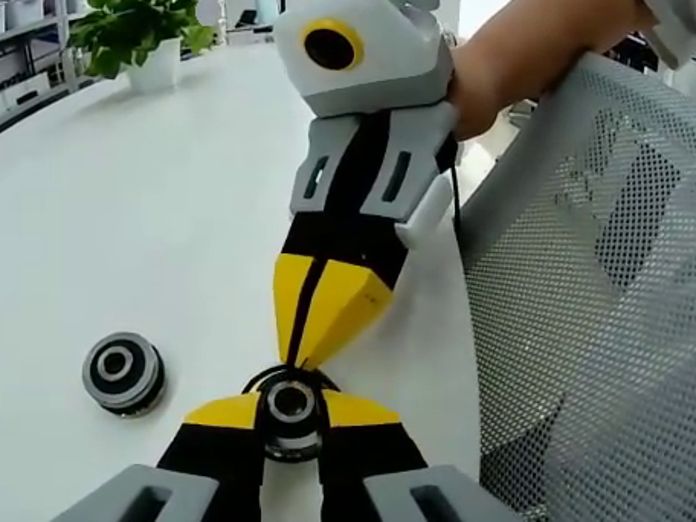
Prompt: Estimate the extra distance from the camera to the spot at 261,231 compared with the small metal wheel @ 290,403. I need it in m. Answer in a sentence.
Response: Compared with the small metal wheel @ 290,403, the spot at 261,231 is farther from the lens by 0.102m.

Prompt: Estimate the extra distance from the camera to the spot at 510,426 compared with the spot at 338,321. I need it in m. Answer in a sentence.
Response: Compared with the spot at 338,321, the spot at 510,426 is farther from the lens by 0.025m.

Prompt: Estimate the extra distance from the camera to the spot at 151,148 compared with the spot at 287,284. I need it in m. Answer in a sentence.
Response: Compared with the spot at 287,284, the spot at 151,148 is farther from the lens by 0.195m.

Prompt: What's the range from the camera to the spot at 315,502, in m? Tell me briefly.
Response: The spot at 315,502 lies at roughly 0.106m from the camera.

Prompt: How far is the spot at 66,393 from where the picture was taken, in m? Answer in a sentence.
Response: The distance from the camera to the spot at 66,393 is 0.113m.

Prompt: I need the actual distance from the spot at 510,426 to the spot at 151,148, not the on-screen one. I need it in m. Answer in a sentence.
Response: A string stretched from the spot at 510,426 to the spot at 151,148 would measure 0.447m.

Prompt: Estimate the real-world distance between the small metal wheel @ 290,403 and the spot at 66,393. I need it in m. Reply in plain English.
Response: Straight-line distance, the small metal wheel @ 290,403 to the spot at 66,393: 0.125m.

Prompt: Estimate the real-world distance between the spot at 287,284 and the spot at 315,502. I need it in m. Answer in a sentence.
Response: The 3D distance between the spot at 287,284 and the spot at 315,502 comes to 0.097m.

